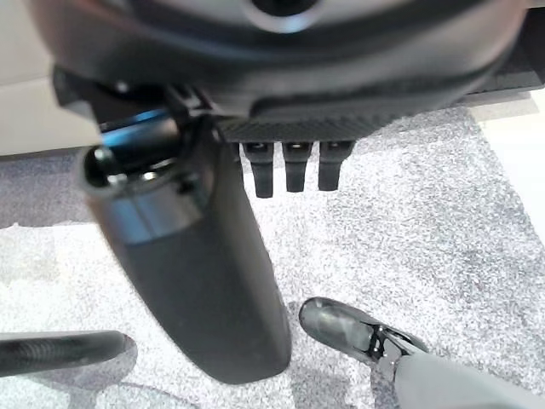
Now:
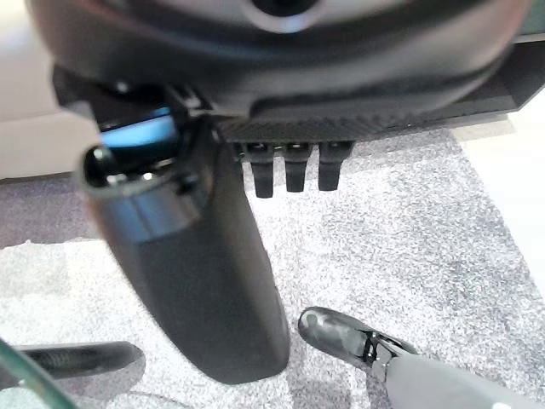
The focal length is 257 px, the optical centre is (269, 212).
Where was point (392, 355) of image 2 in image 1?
[402, 353]
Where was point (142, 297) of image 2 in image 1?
on the gripper
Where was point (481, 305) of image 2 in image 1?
[497, 298]
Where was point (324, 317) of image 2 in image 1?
[327, 308]
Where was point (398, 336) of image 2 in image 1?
[407, 329]
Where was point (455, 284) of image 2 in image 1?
[469, 275]
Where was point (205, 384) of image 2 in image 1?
[200, 376]
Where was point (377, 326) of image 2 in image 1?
[384, 319]
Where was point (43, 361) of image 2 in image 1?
[20, 352]
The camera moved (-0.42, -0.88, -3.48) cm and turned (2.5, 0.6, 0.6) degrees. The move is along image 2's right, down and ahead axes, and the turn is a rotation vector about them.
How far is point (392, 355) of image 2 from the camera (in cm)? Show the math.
Match in image 1: (402, 353)
Lens distortion: small
Without the rotation = (402, 353) rotated by (-2.5, -0.6, -0.6) degrees = (403, 366)
Disparity in x = 403 − 392 = 11 px
Pixels from centre = 403 − 269 = 134 px
Depth = (focal length × move right − pixels from centre × move ahead) / disparity = (257 × (-0.42) − 134 × (-3.48)) / 11 = (-107.94 − (-466.32)) / 11 = 358.38 / 11 = 32.6 cm
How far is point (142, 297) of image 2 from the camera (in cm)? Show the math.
Match in image 1: it moves with the camera, so can't triangulate
Depth by eye ≈ 6.8 cm
